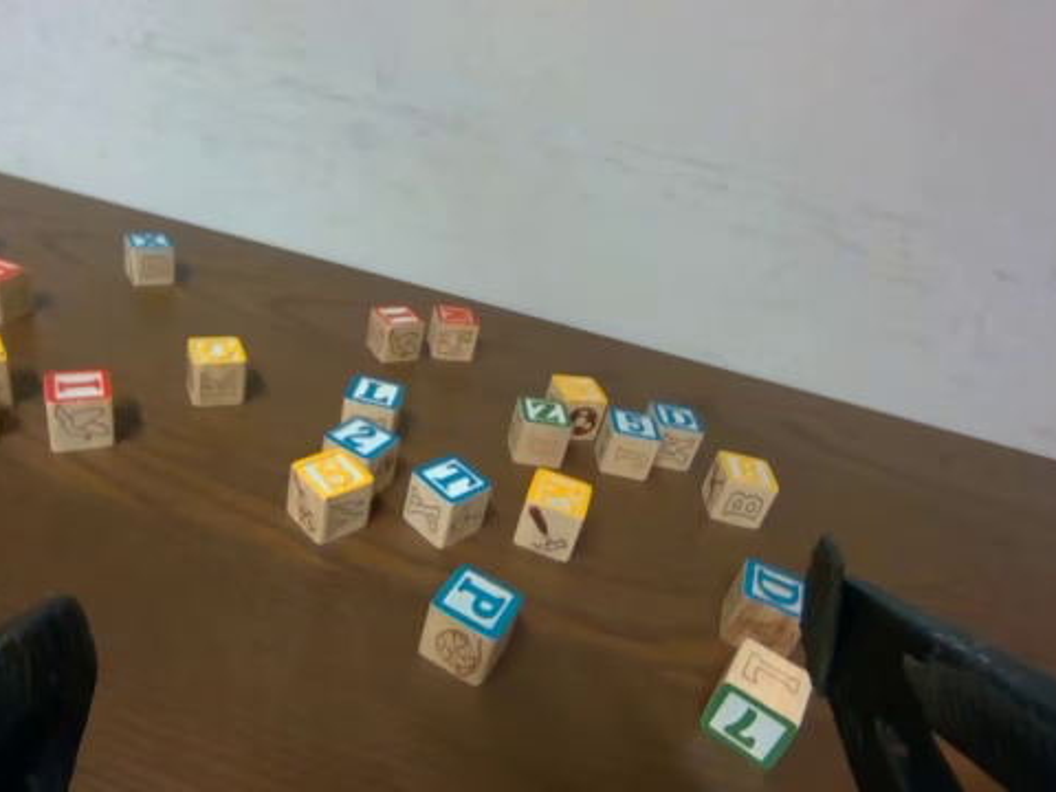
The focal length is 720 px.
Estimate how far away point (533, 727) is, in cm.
28.2
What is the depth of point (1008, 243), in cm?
52.2
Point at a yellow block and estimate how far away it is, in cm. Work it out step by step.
Location: (562, 493)
Opposite edges: (533, 484), (588, 502)
Apparent span = √((588 − 533)² + (502 − 484)²) = 58 px
Real span ≈ 2.9 cm
Depth = focal length × real span ÷ apparent span = 720 × 2.9 ÷ 58 = 36.0 cm
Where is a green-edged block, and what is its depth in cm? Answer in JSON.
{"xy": [742, 722], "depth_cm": 28.4}
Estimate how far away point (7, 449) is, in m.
0.357
